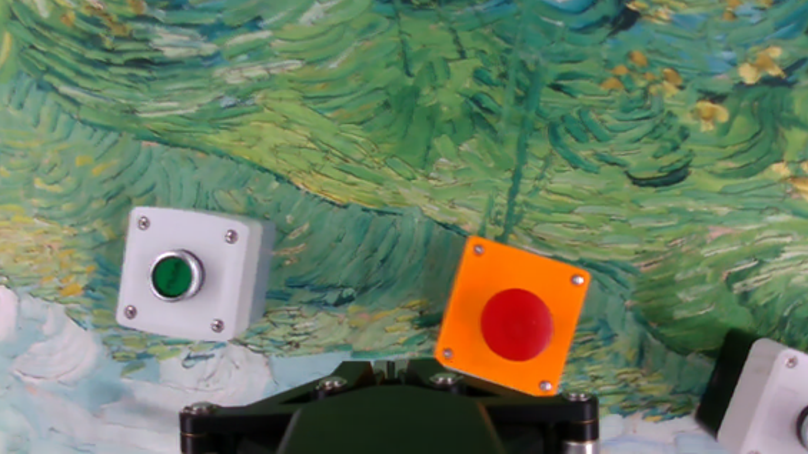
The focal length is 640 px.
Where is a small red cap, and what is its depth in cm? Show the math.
Pixel: (516, 320)
Edge pixels: (481, 324), (552, 324)
Size in the image = 552 - 481 = 71 px
True size ≈ 3.9 cm
Distance = focal length * true size / size in the image = 640 * 3.9 / 71 = 35.2 cm
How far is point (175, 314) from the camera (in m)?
0.38
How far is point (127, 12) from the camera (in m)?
0.46
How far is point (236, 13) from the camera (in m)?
0.45
